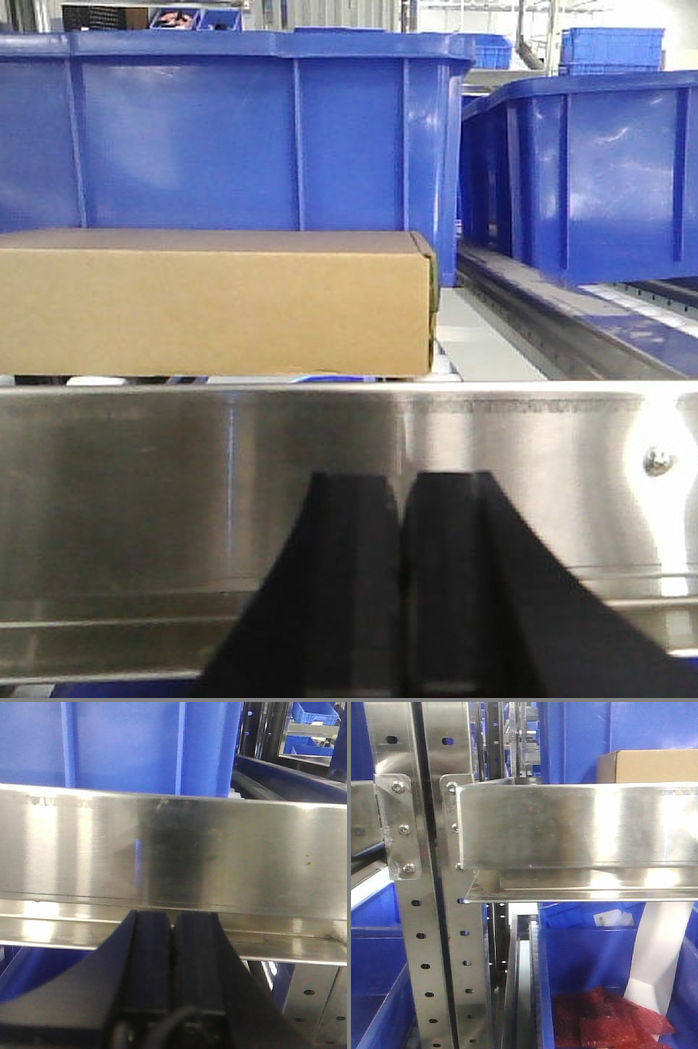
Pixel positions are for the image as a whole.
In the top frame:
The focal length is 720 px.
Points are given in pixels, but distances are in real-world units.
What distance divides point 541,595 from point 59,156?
450 mm

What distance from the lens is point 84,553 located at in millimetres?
241

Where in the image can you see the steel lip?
(511,481)

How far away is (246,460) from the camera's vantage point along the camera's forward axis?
23.8 cm

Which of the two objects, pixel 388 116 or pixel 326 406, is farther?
pixel 388 116

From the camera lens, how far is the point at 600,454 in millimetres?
235

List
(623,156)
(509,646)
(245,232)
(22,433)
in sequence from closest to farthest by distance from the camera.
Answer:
(509,646) < (22,433) < (245,232) < (623,156)

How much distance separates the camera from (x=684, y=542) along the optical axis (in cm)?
24.5

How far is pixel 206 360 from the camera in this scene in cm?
31.8

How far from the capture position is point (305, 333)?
1.027ft

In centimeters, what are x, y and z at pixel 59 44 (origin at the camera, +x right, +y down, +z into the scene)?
(-17.0, -17.9, 43.1)

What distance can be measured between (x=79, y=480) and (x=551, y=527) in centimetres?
15.5

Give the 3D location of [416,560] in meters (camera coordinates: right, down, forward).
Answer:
(0.009, 0.027, 0.091)

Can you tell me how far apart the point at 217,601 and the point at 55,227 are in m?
0.304

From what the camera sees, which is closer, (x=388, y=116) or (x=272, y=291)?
(x=272, y=291)

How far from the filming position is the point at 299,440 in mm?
238

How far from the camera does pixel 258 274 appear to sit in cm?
31.0
